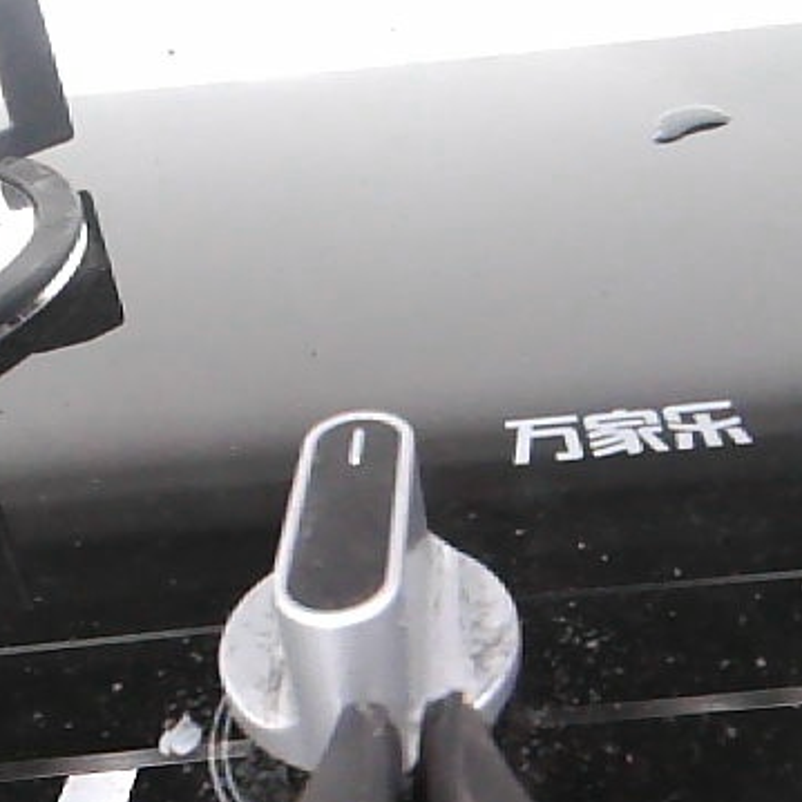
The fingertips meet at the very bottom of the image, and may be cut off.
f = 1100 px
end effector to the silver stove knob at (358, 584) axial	18 millimeters
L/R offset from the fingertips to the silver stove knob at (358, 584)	left 5 millimeters
